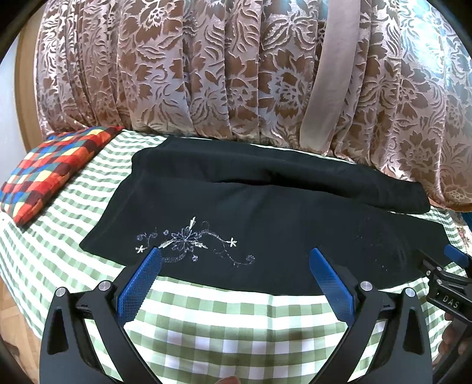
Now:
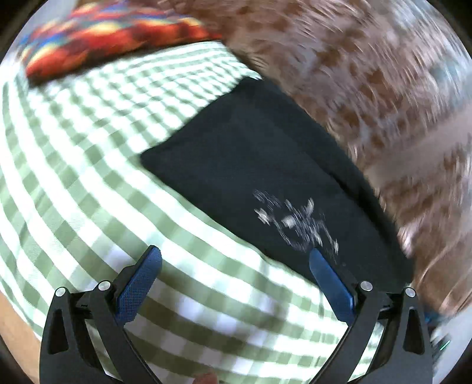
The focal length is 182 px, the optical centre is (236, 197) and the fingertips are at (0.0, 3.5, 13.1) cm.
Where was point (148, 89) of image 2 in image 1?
[81, 203]
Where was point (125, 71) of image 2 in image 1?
[68, 197]
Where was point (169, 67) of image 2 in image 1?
[93, 177]
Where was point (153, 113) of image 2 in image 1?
[86, 217]
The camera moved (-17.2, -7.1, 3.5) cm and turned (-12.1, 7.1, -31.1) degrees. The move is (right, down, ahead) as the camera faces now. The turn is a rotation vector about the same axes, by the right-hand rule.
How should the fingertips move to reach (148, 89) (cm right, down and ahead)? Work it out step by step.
Same point in image 1: (81, 203)
Lens distortion: too large to triangulate
Estimated depth: about 15.9 cm
Right of the camera: about -9.7 cm
Down from the camera: about -11.9 cm
From the fingertips = (right, down, depth) - fingertips = (-9.7, -11.9, 15.9) - (0.0, 3.5, 13.1) = (-9.7, -15.4, 2.8) cm
Would the fingertips close on that exact spot? no
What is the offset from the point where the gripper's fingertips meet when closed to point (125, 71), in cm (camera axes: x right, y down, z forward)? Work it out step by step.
Same point in image 1: (68, 197)
Lens distortion: too large to triangulate
Estimated depth: about 15.2 cm
Right of the camera: about -13.6 cm
Down from the camera: about -15.5 cm
From the fingertips = (right, down, depth) - fingertips = (-13.6, -15.5, 15.2) - (0.0, 3.5, 13.1) = (-13.6, -19.0, 2.1) cm
Would the fingertips close on that exact spot? no
